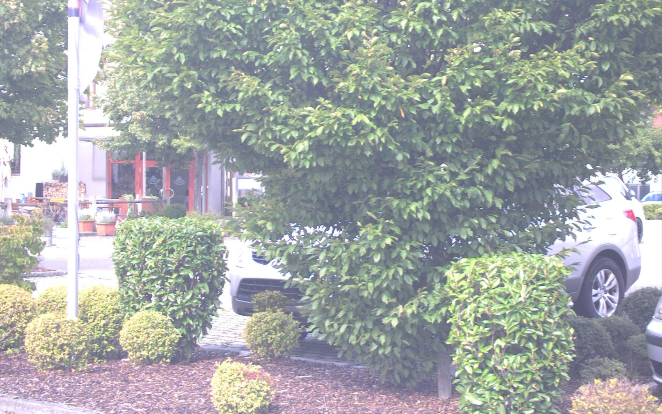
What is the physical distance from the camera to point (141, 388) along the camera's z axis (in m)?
8.40

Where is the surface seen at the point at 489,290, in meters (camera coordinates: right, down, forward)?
(0.83, 0.45, 6.10)

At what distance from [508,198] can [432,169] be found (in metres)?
0.50

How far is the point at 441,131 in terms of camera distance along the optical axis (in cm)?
648

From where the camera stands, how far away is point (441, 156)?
6426 mm

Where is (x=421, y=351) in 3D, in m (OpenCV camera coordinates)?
(0.54, 0.86, 6.86)

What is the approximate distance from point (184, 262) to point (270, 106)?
3.32m

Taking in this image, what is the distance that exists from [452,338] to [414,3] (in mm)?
1965

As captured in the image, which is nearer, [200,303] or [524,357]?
[524,357]

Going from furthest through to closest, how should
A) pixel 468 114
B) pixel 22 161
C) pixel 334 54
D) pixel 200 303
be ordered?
pixel 22 161 > pixel 200 303 > pixel 468 114 > pixel 334 54

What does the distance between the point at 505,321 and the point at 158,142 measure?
29197mm

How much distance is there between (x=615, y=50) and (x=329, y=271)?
201 centimetres

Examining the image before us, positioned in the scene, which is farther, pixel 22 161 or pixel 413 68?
pixel 22 161

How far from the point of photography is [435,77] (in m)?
7.04

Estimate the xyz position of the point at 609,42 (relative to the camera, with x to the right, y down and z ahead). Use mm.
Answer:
(1514, -858, 6370)

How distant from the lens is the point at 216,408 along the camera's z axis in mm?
7662

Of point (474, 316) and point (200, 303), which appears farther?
point (200, 303)

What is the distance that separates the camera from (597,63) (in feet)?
20.8

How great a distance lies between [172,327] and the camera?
29.4 ft

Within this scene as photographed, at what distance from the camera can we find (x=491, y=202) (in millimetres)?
6520

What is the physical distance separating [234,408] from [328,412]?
565mm

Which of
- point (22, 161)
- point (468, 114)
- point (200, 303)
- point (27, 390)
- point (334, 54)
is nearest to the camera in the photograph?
point (334, 54)

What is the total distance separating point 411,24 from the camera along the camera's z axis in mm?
6098
